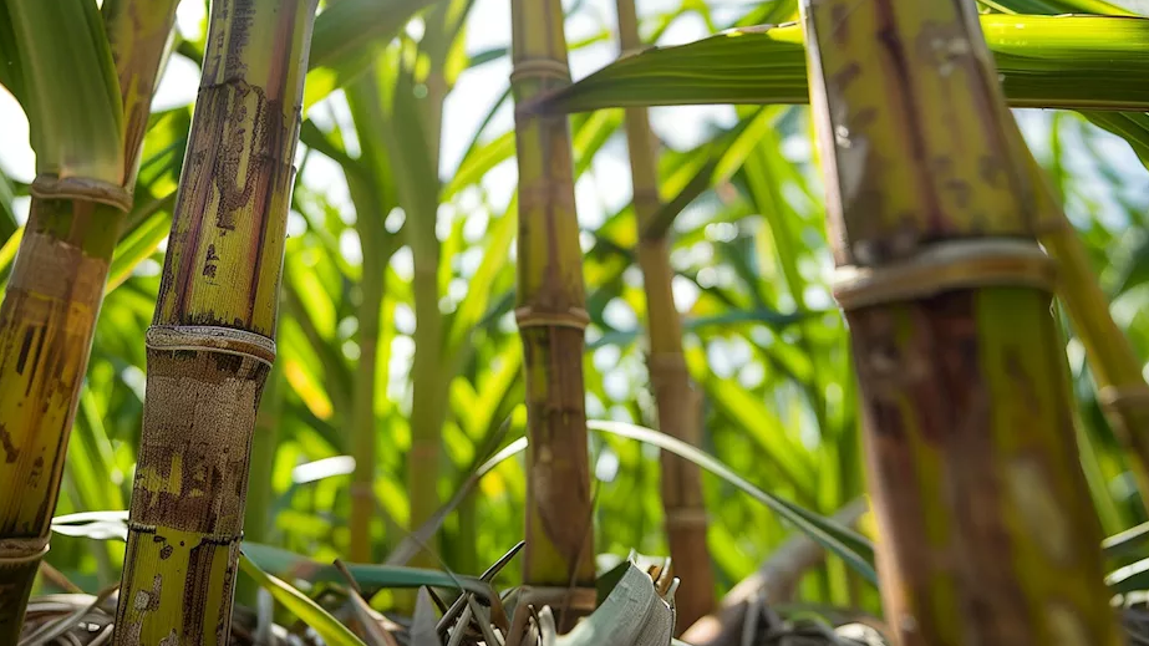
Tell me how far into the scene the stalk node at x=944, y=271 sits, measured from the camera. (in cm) 22.1 centimeters
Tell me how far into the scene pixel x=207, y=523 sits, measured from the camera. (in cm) 31.5 centimeters
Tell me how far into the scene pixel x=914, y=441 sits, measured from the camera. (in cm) 22.2 centimeters
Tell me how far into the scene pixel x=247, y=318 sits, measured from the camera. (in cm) 32.9 centimeters
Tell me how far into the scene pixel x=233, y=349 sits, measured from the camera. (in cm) 32.3 centimeters
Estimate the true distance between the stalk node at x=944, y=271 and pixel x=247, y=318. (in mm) 189 millimeters
